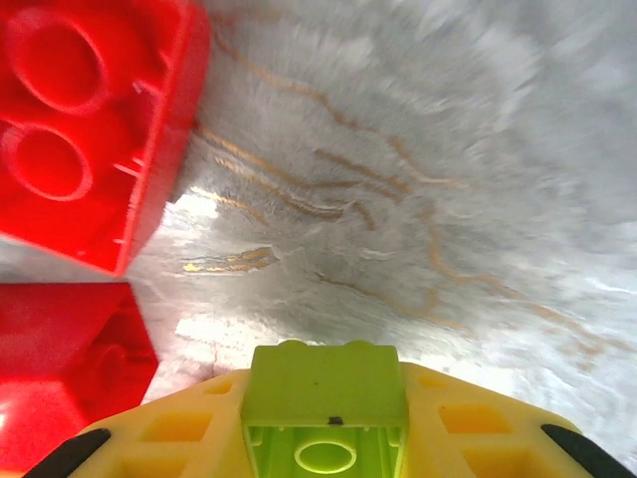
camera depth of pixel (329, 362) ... 8.2 centimeters
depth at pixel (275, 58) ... 7.2 centimeters
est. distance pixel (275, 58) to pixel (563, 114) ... 5.7 centimeters
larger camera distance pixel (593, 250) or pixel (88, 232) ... Pixel (593, 250)
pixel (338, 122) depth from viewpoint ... 7.8 centimeters
